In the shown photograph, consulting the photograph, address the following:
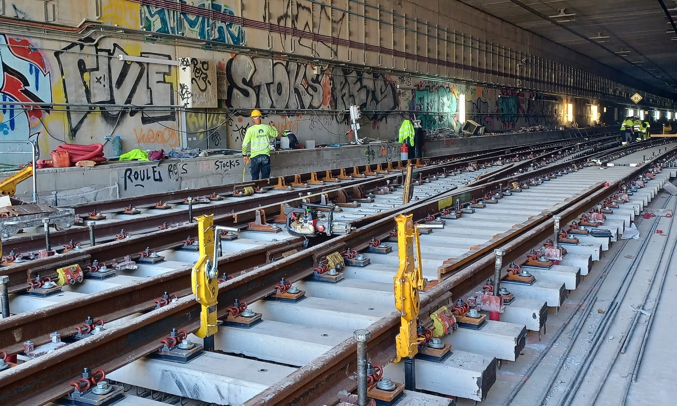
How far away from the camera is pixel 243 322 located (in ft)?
13.8

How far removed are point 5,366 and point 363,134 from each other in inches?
912

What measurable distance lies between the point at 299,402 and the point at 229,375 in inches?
21.8

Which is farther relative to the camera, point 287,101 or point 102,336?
point 287,101

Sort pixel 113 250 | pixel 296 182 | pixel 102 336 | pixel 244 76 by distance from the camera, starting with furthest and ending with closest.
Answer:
pixel 244 76
pixel 296 182
pixel 113 250
pixel 102 336

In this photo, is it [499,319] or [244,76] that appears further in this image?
[244,76]

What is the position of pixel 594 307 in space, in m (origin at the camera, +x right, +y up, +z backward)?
(2.47, -1.01, -5.75)

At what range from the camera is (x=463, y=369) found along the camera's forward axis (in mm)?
3461

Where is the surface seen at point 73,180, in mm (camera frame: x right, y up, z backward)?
(-5358, 463, -12031)

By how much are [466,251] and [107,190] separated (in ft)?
29.2

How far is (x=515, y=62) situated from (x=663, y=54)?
20359mm

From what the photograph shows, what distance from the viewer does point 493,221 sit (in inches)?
344

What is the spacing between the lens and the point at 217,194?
11.7 metres

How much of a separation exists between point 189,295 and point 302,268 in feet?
3.82

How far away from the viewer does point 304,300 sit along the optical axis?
16.0 feet

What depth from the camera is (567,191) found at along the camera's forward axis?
12.2 meters

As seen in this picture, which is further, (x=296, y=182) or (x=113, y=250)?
(x=296, y=182)

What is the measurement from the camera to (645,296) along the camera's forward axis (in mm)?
5984

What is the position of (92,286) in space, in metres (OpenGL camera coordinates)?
(-2.26, -0.77, -5.48)

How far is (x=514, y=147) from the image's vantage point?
3067cm

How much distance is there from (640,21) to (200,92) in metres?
32.3

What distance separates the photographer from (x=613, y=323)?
5.26 m

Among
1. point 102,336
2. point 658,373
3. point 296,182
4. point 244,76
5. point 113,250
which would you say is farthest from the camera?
point 244,76
